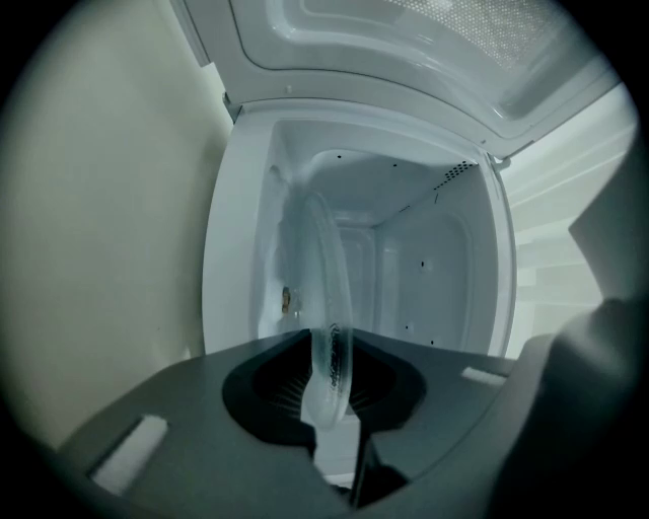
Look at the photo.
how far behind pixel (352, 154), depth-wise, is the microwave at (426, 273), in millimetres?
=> About 58 mm further away.
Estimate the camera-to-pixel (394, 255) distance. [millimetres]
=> Somewhere near 272 mm.
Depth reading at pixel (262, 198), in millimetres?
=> 78 mm.
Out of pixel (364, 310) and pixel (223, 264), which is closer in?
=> Pixel (223, 264) is closer to the camera.
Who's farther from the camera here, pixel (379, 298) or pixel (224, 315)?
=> Looks like pixel (379, 298).
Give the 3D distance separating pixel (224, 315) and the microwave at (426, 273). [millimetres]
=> About 234 mm, straight-line.
